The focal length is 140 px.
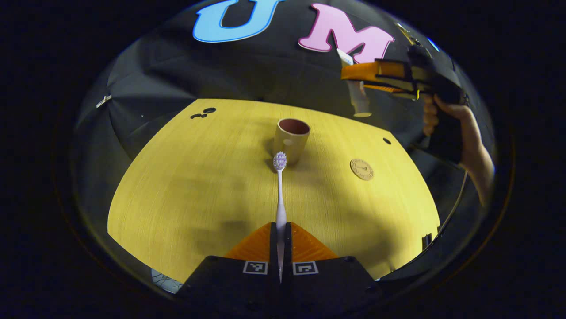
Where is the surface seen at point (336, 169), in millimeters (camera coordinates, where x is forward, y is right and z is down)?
(373, 151, 20)

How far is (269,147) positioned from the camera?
38.5cm

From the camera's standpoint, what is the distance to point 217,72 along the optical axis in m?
0.406

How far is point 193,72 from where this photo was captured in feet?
1.236

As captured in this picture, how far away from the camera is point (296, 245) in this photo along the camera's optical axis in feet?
0.309

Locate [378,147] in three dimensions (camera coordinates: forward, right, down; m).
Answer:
(0.510, 0.422, -0.075)

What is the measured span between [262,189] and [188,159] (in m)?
0.210

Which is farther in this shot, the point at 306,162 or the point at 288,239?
the point at 306,162

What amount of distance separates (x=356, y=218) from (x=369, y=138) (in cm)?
43.4

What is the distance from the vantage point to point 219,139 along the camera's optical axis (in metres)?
0.372

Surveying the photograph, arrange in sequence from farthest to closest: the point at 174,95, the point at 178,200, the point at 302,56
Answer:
the point at 174,95, the point at 302,56, the point at 178,200

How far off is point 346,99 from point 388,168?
1.213 ft

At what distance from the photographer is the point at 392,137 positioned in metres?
0.634

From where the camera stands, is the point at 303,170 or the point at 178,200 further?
the point at 303,170

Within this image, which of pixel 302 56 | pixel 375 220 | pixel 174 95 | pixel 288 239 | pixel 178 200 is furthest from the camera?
pixel 174 95

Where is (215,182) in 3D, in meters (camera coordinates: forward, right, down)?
(0.276, -0.141, 0.047)

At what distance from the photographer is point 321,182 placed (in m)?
0.331

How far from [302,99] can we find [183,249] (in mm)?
672

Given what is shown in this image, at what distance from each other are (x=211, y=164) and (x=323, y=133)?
0.386 meters

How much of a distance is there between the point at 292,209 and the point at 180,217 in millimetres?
227

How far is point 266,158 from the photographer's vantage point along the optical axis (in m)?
0.354

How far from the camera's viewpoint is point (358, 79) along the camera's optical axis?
12.5 cm

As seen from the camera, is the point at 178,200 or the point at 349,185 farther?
the point at 349,185
